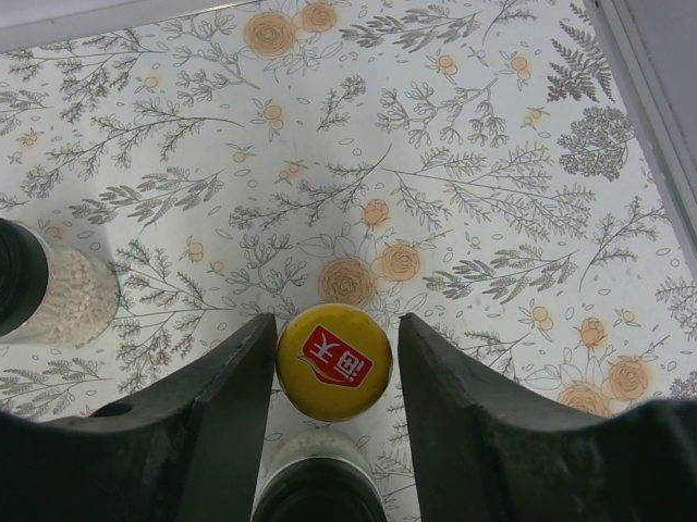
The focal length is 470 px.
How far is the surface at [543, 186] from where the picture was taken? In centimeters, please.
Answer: 35.0
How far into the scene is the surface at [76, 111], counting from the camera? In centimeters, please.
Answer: 33.9
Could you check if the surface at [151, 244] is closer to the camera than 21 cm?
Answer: no
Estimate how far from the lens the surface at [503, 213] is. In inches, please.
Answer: 13.6
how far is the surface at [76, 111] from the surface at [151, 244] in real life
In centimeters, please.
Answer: 11.7
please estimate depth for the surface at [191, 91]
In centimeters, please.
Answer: 34.8
